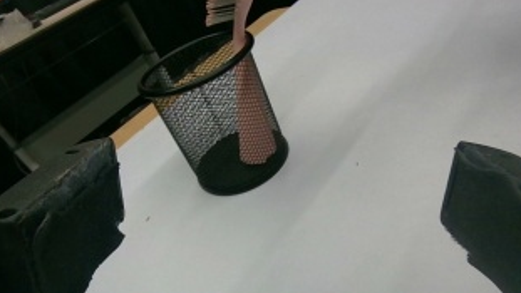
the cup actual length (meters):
0.13
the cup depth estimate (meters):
0.25
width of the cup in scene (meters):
0.07
